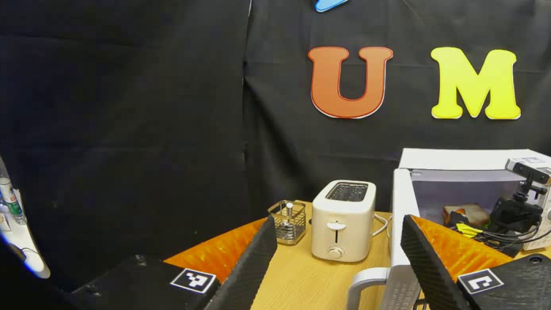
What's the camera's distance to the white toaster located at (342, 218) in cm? 46.0
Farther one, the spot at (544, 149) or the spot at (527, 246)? spot at (544, 149)
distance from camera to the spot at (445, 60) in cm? 67.4
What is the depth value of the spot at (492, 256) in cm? 7.4
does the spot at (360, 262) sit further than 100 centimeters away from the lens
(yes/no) no
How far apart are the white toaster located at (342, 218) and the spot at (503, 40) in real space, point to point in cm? 89.7
